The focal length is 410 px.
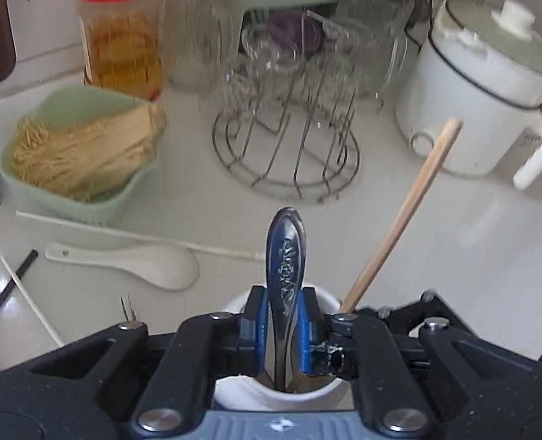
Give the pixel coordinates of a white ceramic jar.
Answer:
(279, 398)

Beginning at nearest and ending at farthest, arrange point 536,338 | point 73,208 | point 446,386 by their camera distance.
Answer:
point 446,386, point 73,208, point 536,338

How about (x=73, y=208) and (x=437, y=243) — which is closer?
(x=73, y=208)

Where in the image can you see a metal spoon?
(287, 252)

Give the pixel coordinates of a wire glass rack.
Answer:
(290,135)

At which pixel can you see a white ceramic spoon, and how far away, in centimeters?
[141, 265], 33.7 centimeters

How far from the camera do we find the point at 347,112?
528 mm

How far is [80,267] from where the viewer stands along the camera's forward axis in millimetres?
338

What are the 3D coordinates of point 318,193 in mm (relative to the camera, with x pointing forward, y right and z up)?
(440, 50, 28)

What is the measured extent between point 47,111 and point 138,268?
187 millimetres

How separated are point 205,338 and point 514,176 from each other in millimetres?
583

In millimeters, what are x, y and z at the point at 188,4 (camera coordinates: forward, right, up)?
(414, -94, 240)

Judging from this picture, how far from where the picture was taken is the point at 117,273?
343 mm

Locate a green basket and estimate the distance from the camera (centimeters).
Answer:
(80, 163), 33.0 centimeters

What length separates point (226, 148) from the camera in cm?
45.2

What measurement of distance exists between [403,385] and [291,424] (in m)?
0.023

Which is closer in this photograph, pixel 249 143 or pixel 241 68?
pixel 241 68

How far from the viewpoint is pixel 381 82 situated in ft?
1.581

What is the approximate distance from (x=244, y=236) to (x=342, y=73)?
210 mm

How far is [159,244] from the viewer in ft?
1.155

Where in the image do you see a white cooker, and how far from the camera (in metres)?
(479,86), 0.395 metres

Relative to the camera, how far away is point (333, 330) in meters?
0.106

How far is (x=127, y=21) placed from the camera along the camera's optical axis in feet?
1.224
